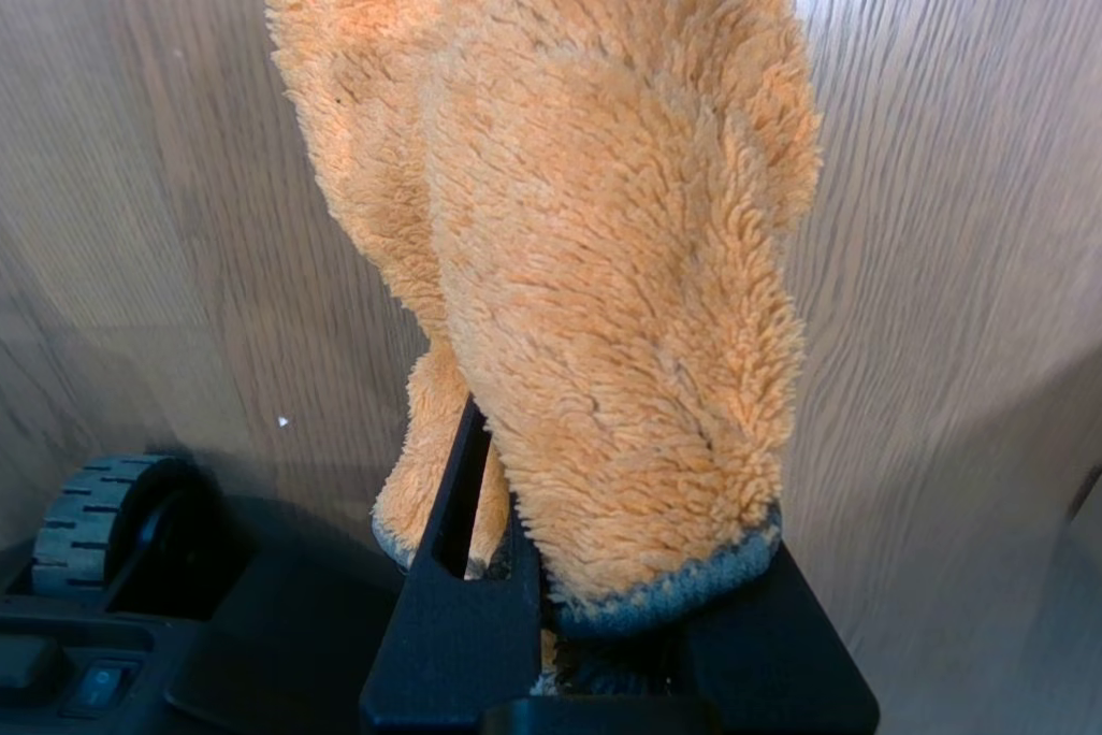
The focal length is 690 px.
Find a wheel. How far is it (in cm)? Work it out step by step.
Pixel: (103, 514)
Endpoints: (67, 481), (134, 549)
Span in pixels = √((134 − 67)² + (549 − 481)²) = 95 px
Actual span ≈ 6.6 cm
Depth = focal length × actual span ÷ span in pixels = 690 × 6.6 ÷ 95 = 47.9 cm
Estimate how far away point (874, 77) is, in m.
0.36
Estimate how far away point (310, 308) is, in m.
0.46
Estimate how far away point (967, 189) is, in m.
0.39
